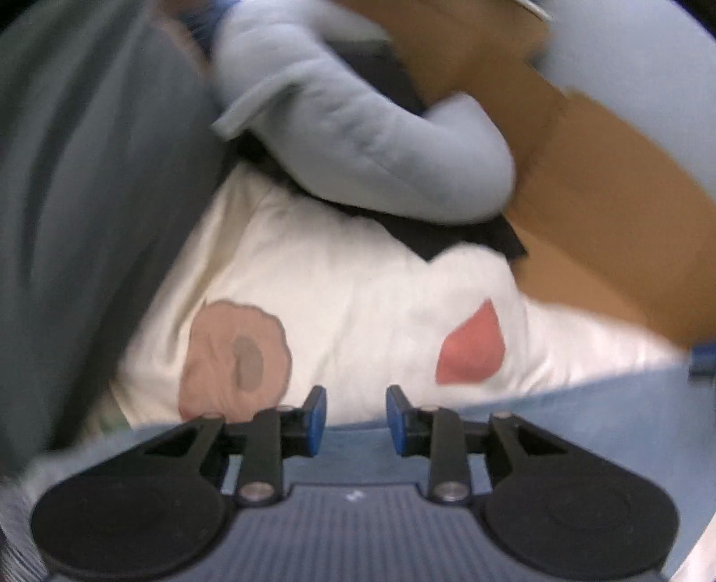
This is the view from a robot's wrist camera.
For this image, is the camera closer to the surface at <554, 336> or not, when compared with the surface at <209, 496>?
no

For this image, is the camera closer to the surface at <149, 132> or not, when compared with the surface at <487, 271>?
yes

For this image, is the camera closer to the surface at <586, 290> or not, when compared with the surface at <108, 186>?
no

